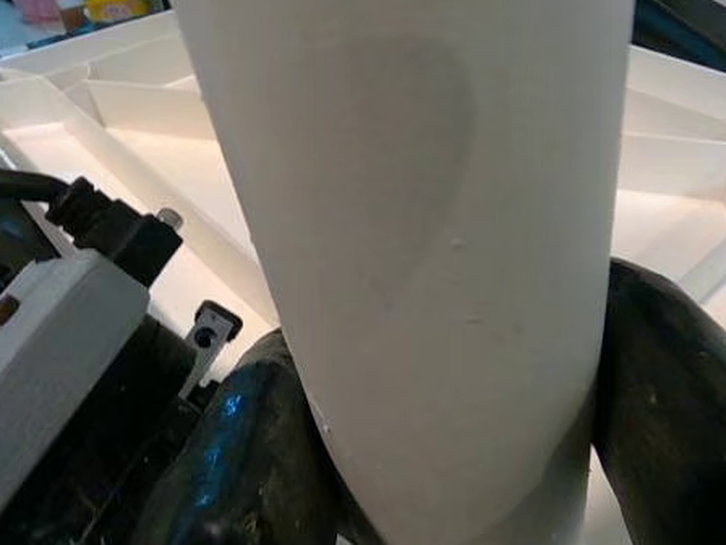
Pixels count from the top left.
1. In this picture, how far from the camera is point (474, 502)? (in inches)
2.8
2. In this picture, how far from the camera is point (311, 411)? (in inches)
2.8
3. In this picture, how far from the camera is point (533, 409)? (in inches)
2.6
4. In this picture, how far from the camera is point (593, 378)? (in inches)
2.8
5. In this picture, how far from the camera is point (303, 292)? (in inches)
2.4
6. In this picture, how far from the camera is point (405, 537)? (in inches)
3.0
